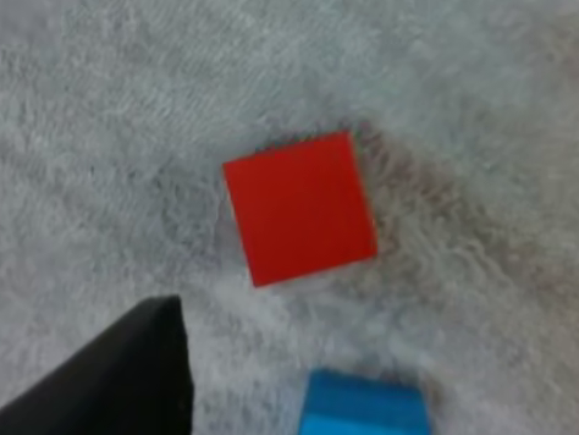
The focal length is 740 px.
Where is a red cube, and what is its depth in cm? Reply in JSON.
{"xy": [297, 196], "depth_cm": 22.0}
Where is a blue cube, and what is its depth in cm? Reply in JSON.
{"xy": [343, 405], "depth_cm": 23.4}
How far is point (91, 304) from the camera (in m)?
0.252
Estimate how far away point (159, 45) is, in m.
0.252
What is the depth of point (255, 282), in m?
0.220
